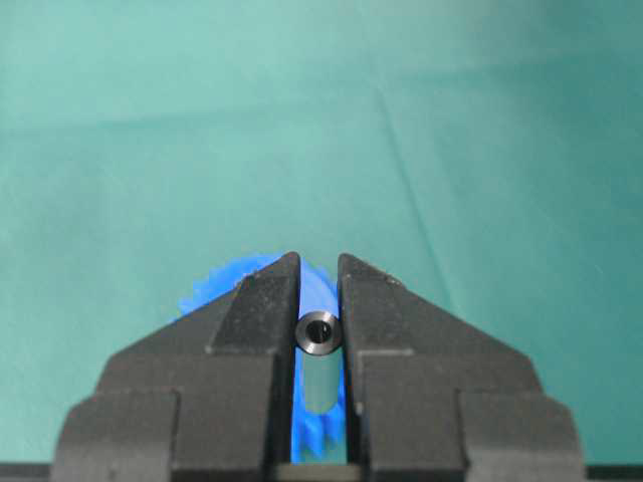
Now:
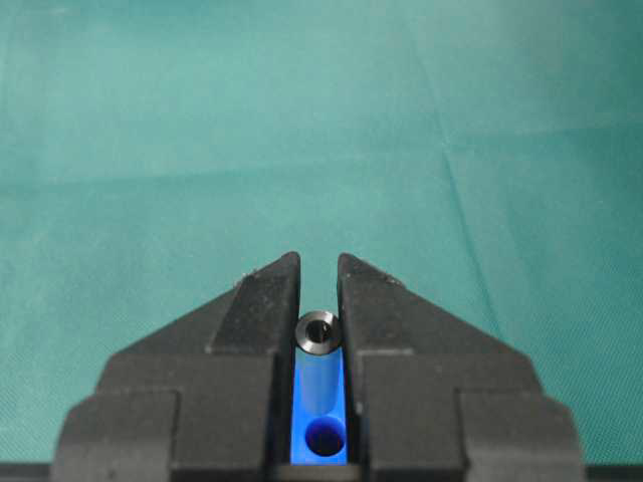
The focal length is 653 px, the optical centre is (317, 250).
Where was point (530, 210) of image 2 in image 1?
[458, 136]
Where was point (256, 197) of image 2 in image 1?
[207, 137]
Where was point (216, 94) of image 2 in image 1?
[166, 48]
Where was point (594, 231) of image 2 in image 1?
[514, 151]
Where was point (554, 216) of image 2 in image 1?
[478, 140]
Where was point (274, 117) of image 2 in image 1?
[221, 66]
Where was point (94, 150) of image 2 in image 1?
[54, 102]
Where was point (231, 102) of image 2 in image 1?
[180, 54]
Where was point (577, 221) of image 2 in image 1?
[499, 143]
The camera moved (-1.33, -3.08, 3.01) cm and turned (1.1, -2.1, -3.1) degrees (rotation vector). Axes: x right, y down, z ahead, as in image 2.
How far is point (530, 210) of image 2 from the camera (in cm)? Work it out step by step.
In image 1: (458, 136)
Lens distortion: small
Corrected for the turn = (458, 136) rotated by (-1.1, 2.1, 3.1) degrees = (488, 156)
Disparity in y = 156 − 210 = -54 px
Pixels from centre = 156 − 250 = -94 px
Depth = (focal length × move down − pixels from centre × move ahead) / disparity = (653 × (-3.08) − (-94) × 3.01) / (-54) = (-2011.24 − (-282.94)) / (-54) = -1728.3 / (-54) = 32.0 cm
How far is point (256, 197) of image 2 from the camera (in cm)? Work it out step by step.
In image 1: (207, 137)
Lens distortion: small
Corrected for the turn = (207, 137) rotated by (-1.1, 2.1, 3.1) degrees = (238, 145)
Disparity in y = 145 − 197 = -52 px
Pixels from centre = 145 − 250 = -105 px
Depth = (focal length × move down − pixels from centre × move ahead) / disparity = (653 × (-3.08) − (-105) × 3.01) / (-52) = (-2011.24 − (-316.05)) / (-52) = -1695.19 / (-52) = 32.6 cm
